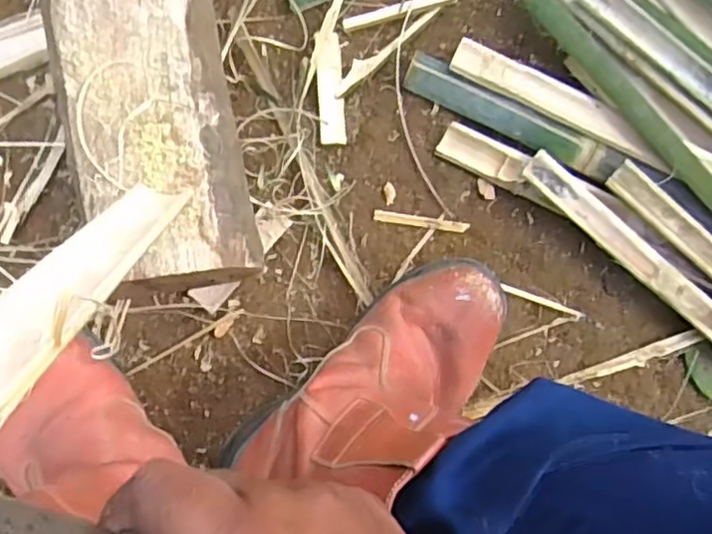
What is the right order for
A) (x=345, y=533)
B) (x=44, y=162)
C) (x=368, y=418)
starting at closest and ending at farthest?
(x=345, y=533) < (x=368, y=418) < (x=44, y=162)

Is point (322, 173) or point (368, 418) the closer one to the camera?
point (368, 418)

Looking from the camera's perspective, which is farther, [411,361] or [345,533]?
[411,361]

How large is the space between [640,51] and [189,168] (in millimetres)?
438

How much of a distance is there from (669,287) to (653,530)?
34.8 cm

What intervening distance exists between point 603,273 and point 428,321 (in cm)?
20.7

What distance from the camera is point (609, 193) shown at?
0.627 meters

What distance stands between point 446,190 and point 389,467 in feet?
1.008

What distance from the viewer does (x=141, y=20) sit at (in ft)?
1.622

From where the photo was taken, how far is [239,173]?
0.504m

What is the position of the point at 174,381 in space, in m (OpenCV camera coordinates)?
(-0.166, 0.104, 0.605)

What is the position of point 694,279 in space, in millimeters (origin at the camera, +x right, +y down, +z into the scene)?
(317, 12, 610)

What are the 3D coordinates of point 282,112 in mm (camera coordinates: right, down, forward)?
(-69, -145, 617)

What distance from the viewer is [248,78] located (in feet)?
2.085

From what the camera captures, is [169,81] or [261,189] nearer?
[169,81]

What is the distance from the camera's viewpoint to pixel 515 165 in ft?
2.024

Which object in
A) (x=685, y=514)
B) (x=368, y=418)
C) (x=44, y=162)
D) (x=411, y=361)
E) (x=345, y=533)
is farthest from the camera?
(x=44, y=162)

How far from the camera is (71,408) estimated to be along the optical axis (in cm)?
53.2

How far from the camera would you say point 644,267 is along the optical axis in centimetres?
60.8

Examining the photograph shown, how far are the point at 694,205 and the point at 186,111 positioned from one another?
0.468m

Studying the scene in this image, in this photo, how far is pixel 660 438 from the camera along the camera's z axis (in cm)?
38.4

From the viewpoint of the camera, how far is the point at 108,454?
0.508 meters

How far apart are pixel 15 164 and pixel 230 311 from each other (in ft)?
0.778
